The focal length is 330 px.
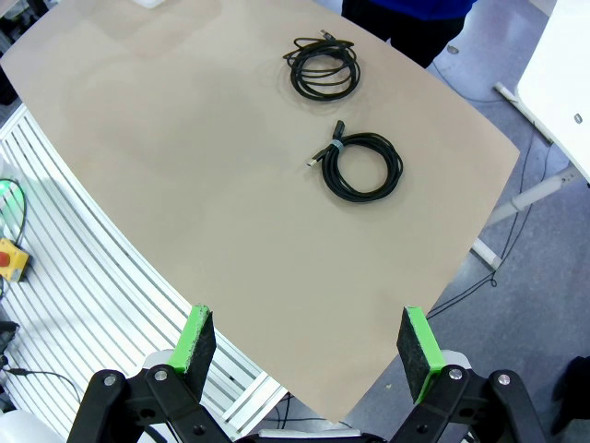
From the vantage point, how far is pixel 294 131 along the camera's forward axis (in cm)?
53.0

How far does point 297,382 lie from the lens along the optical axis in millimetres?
441

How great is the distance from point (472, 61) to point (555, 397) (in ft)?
6.844

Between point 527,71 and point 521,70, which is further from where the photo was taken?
point 521,70

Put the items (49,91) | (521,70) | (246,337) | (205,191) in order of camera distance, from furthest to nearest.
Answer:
(521,70) > (49,91) > (205,191) > (246,337)

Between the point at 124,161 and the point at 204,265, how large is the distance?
233 mm

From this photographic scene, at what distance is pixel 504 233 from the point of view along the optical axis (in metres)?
1.474

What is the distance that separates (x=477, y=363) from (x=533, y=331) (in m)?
0.385

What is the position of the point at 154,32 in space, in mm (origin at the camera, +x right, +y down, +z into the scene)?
(-300, -421, 582)

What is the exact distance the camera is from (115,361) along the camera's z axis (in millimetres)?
570

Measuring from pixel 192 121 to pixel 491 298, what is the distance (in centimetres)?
151.8

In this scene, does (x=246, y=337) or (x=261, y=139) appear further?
(x=261, y=139)

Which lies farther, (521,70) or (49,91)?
(521,70)

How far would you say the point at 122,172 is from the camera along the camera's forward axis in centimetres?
50.5

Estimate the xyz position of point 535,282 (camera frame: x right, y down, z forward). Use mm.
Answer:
(1271, 280, 1421)

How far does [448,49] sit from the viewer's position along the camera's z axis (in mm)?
1723

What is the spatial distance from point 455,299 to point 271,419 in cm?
96.9

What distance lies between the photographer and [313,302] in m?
0.469

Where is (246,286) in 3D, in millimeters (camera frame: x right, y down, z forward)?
(-68, 81, 471)

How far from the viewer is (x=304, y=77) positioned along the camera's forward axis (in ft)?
1.829

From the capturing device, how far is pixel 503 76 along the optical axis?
5.615ft

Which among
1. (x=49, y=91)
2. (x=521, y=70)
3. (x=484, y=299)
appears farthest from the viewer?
(x=521, y=70)

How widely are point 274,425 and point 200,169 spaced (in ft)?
3.670
